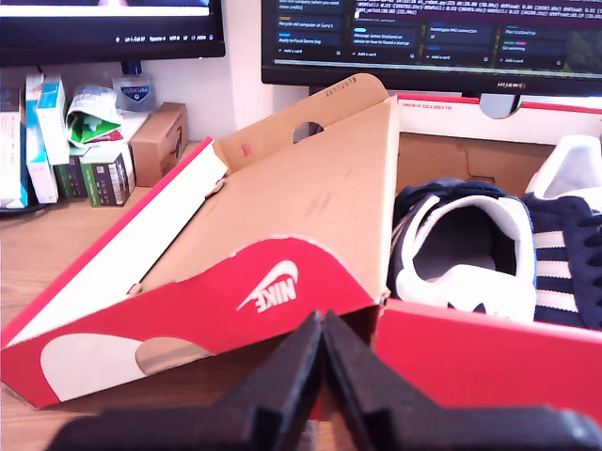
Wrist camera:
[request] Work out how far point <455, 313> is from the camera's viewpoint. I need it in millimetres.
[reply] 159 millimetres
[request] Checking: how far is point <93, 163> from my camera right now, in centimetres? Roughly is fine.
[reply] 41 centimetres
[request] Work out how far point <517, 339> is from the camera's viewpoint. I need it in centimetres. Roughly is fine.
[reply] 15 centimetres
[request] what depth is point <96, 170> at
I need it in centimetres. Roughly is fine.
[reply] 41 centimetres
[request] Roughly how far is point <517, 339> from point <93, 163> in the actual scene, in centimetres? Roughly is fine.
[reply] 39 centimetres
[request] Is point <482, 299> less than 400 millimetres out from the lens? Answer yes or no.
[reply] Yes
